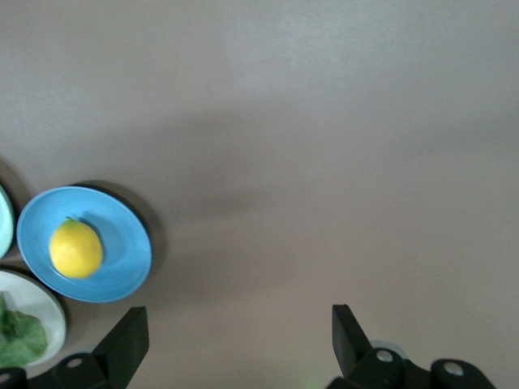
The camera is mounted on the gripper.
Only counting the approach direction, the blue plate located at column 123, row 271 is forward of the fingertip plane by 32.3cm.
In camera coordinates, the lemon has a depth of 43.0cm.
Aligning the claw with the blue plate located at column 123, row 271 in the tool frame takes 20.4cm to the left and 9.9cm down.
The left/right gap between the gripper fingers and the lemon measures 24.4cm to the left.
